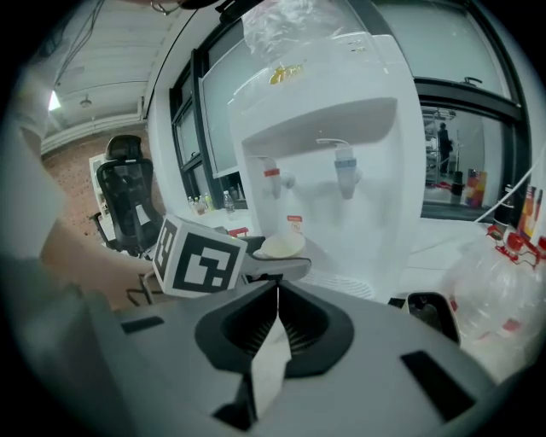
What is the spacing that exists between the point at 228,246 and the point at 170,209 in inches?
99.62

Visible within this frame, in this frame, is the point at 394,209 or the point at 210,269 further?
the point at 394,209

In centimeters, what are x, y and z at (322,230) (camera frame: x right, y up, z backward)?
(8.5, -2.1, -22.7)

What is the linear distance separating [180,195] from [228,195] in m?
1.535

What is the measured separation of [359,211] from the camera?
0.580ft

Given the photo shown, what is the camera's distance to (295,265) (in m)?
0.169

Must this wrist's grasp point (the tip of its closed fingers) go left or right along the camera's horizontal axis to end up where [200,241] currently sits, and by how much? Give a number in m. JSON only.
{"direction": "left", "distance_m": 0.060}

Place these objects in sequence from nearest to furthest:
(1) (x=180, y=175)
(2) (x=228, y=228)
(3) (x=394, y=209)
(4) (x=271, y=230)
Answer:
(3) (x=394, y=209) → (4) (x=271, y=230) → (2) (x=228, y=228) → (1) (x=180, y=175)

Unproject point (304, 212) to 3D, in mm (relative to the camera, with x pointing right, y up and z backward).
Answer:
(53, 12, -239)

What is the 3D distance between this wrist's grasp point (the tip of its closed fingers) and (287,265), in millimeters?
63

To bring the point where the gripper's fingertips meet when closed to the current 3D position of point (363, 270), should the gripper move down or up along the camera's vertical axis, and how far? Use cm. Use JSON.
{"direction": "down", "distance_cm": 4.1}

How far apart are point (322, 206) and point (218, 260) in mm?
177

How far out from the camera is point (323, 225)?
224mm

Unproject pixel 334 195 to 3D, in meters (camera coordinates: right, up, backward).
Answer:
(0.093, 0.037, -0.193)

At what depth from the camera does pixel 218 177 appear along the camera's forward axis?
4.297 ft

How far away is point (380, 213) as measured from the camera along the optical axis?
15.6 cm

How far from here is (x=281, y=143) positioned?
0.645 feet

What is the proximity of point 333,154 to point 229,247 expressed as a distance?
185mm

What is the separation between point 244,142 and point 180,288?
0.772ft

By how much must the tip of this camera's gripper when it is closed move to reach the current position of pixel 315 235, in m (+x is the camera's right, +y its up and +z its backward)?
(0.082, 0.019, -0.134)

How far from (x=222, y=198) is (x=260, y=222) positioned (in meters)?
1.316

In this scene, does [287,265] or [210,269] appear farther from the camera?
[287,265]

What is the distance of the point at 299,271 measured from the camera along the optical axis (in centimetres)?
17.4

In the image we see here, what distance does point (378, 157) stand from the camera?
0.132m

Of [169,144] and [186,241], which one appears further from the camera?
[169,144]

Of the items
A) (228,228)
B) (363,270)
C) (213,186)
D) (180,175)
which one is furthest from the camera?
(180,175)

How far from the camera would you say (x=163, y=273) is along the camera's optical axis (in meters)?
0.087
